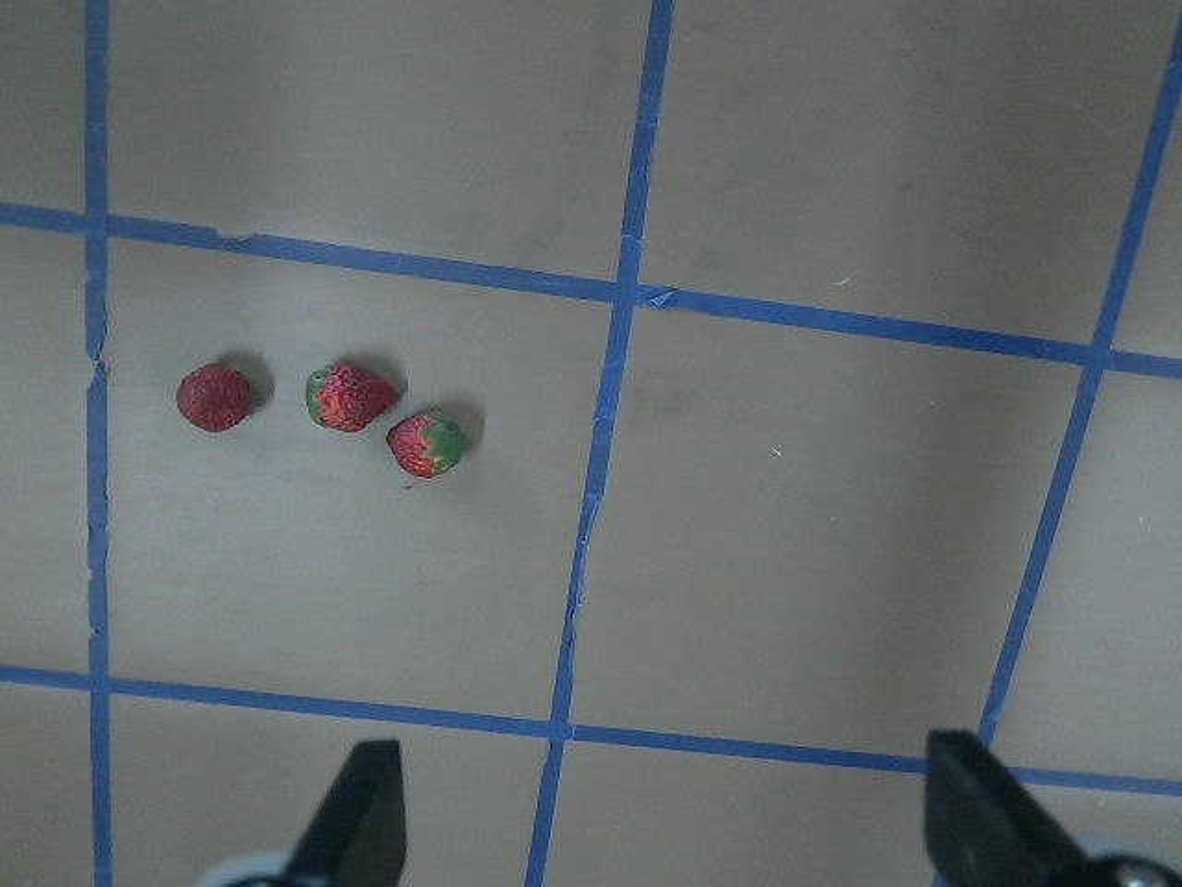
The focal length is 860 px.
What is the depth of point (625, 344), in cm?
41.0
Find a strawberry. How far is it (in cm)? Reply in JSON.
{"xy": [346, 396], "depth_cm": 38.6}
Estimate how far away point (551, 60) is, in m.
0.375
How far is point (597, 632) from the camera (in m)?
0.451
